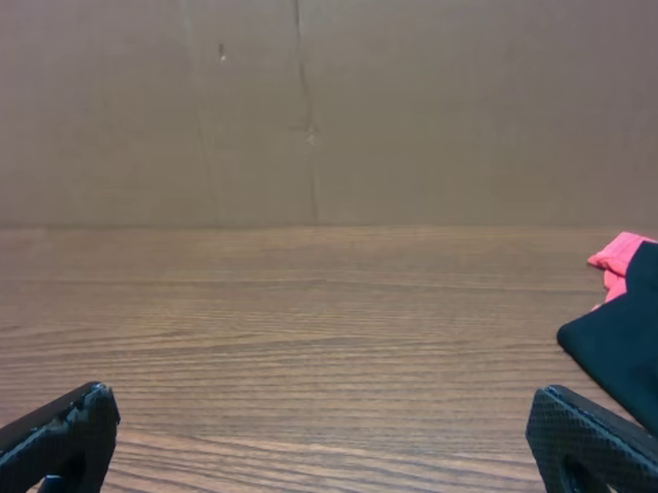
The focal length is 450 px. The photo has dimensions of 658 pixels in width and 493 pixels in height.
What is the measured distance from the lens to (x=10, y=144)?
0.651 metres

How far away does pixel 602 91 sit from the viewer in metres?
0.521

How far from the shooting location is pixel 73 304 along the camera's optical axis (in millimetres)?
493

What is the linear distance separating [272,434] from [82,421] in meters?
0.256

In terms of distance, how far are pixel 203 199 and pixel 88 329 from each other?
0.861ft

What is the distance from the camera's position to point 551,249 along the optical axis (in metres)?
0.537

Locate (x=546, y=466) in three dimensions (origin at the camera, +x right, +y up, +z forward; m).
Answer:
(0.044, -0.045, 0.090)

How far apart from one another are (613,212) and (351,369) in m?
0.434

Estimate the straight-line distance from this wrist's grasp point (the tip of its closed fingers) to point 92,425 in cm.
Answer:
4.5

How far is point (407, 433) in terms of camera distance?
310 mm

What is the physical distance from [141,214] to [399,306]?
17.16 inches

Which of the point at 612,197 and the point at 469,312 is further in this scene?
the point at 612,197

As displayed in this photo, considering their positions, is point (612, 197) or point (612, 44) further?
point (612, 197)

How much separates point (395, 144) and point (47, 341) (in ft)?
1.487

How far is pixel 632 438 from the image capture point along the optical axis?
68 millimetres

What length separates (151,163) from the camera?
635 mm

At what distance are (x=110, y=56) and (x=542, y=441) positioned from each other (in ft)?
2.140

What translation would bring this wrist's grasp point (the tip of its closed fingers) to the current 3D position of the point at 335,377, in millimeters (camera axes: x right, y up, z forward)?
(7, -73, 270)

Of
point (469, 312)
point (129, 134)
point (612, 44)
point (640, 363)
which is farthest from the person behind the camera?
point (129, 134)

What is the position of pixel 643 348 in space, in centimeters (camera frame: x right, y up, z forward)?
(25.0, -8.1, 35.4)

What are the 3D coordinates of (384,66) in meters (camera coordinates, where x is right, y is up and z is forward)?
(0.067, 0.219, 0.538)

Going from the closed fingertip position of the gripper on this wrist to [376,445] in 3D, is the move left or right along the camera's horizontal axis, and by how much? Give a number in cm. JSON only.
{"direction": "right", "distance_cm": 3.4}

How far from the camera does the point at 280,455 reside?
30.1cm

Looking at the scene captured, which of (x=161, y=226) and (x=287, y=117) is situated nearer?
(x=287, y=117)

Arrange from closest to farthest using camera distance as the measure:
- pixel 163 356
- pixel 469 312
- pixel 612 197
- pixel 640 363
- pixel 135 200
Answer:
pixel 640 363 < pixel 163 356 < pixel 469 312 < pixel 612 197 < pixel 135 200

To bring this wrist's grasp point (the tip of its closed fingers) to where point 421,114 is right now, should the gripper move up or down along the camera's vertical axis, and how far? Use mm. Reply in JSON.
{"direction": "up", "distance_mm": 200}

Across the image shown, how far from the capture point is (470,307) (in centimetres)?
44.2
